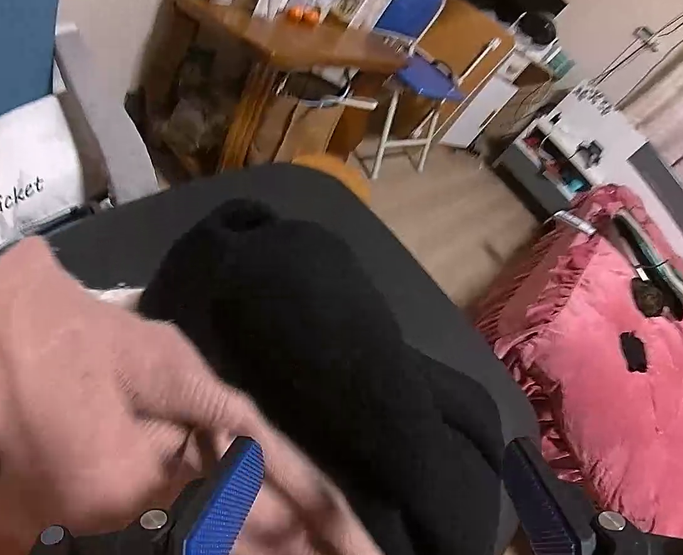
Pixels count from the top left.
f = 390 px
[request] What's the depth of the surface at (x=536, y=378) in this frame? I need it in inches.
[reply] 26.2 inches
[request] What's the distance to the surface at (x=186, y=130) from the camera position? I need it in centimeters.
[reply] 115.8 centimeters
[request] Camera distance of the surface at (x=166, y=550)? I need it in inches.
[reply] 2.3 inches
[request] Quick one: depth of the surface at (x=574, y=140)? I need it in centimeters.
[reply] 210.3 centimeters
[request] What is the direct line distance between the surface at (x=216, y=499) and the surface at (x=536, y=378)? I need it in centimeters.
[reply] 72.9 centimeters
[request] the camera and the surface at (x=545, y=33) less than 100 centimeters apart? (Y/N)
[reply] N
